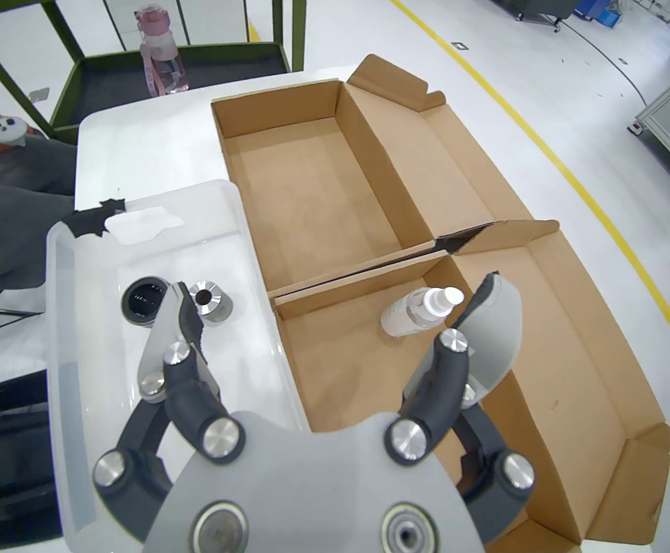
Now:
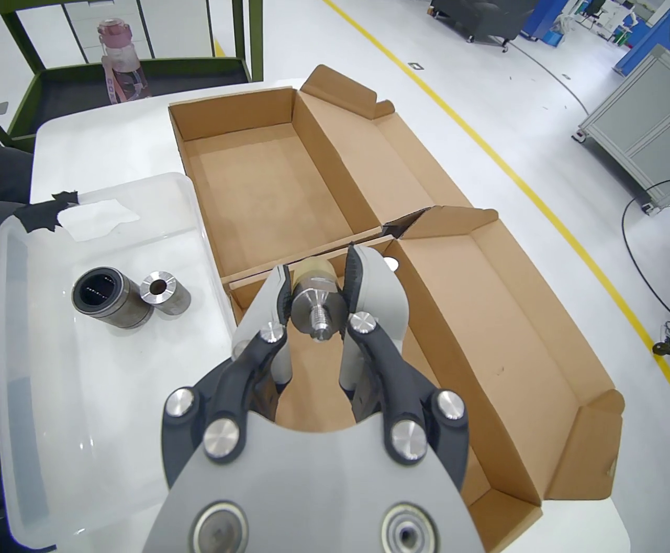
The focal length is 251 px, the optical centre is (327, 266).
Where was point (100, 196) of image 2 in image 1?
[146, 203]
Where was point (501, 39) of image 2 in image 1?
[553, 17]
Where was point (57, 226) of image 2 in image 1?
[105, 232]
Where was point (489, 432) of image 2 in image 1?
[536, 468]
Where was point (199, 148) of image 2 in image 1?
[240, 145]
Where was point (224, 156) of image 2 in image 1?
[266, 154]
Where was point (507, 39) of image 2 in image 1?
[560, 18]
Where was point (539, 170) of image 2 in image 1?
[591, 164]
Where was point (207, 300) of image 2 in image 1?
[248, 308]
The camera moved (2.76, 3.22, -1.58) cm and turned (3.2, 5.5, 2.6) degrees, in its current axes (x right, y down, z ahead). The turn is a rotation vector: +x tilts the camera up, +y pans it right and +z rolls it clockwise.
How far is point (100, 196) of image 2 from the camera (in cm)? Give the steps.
Same point in image 1: (146, 203)
Lens distortion: too large to triangulate
Estimated depth ≈ 26.1 cm
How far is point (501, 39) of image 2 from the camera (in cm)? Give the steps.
Same point in image 1: (553, 17)
Lens distortion: too large to triangulate
Estimated depth ≈ 274.3 cm
